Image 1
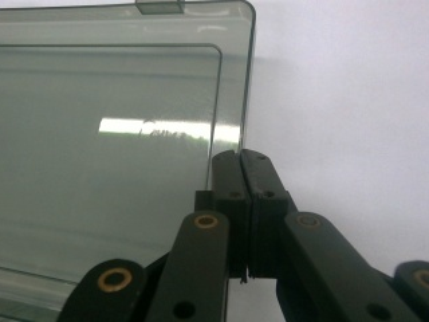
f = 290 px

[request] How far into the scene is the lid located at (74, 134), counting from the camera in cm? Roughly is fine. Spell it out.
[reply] sixteen centimetres
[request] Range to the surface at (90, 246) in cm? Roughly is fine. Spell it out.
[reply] fourteen centimetres
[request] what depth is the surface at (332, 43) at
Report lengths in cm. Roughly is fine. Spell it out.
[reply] fourteen centimetres
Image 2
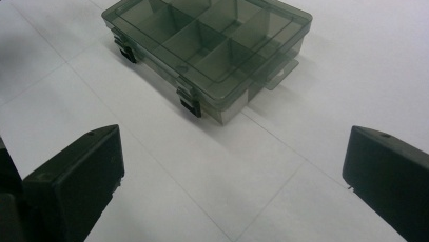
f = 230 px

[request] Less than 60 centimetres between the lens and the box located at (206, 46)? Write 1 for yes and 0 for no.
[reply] 1
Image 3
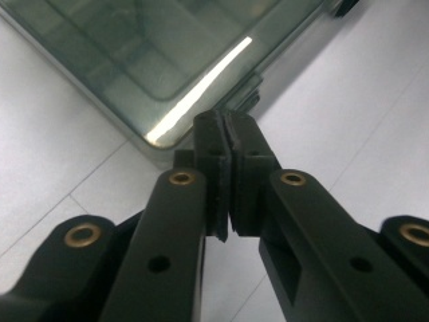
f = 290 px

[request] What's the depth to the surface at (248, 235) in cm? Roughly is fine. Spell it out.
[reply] nine centimetres
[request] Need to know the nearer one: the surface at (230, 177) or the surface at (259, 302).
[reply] the surface at (230, 177)
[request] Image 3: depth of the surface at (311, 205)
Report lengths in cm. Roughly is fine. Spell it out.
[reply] seven centimetres
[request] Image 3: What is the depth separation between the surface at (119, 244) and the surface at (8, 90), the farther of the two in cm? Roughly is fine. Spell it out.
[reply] seven centimetres
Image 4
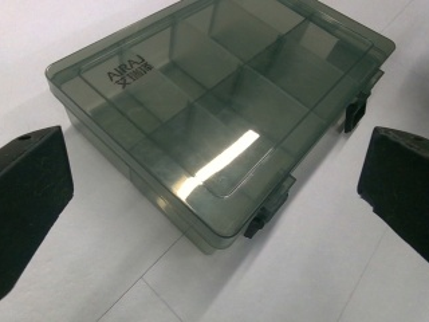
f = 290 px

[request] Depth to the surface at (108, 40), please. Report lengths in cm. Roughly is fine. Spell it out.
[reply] seventeen centimetres
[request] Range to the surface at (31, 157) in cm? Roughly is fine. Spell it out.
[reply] seven centimetres
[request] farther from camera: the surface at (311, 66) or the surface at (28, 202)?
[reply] the surface at (311, 66)
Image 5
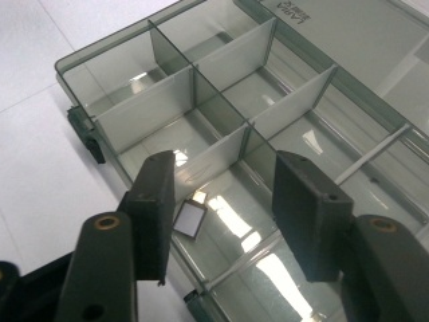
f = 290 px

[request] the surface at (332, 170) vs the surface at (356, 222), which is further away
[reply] the surface at (332, 170)
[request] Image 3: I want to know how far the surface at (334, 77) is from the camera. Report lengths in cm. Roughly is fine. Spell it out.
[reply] seventeen centimetres
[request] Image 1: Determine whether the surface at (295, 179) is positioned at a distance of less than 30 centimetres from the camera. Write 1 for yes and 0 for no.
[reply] 1
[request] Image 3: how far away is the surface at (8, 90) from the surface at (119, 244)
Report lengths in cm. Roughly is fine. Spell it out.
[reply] twelve centimetres
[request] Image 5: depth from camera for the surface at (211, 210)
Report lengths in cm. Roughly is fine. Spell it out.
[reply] seventeen centimetres
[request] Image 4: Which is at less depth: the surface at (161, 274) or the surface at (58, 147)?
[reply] the surface at (58, 147)
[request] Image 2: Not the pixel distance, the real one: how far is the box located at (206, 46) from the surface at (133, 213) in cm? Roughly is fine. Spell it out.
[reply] twenty centimetres
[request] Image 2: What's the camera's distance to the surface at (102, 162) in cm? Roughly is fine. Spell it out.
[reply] eight centimetres
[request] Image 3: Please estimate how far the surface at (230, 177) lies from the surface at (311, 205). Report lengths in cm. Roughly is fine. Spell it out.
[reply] three centimetres
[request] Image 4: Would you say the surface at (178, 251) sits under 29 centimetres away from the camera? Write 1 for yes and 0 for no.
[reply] 1
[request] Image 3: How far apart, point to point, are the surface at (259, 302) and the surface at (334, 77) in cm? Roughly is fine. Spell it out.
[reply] thirteen centimetres
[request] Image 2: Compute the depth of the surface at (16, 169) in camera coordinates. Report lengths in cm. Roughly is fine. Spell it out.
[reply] twenty-four centimetres
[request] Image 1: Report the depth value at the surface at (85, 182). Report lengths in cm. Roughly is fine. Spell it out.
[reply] fifteen centimetres
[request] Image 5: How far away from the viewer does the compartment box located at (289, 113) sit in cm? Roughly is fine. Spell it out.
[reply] seventeen centimetres
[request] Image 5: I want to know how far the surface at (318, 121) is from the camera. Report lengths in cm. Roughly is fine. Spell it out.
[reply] twenty centimetres
